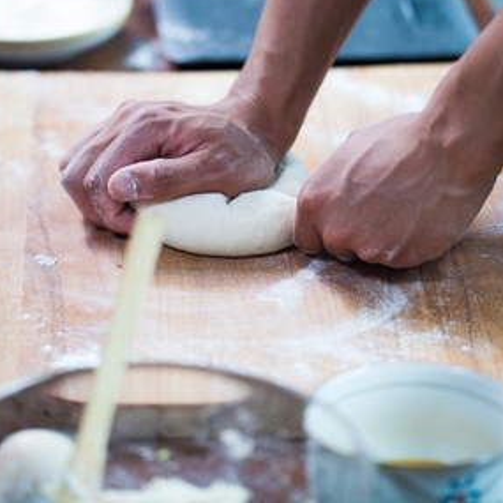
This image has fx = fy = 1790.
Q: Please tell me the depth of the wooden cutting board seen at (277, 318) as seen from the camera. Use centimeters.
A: 99.4
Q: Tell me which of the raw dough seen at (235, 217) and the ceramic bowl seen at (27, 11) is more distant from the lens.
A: ceramic bowl
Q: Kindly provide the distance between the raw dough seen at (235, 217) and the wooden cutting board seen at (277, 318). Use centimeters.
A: 8.0
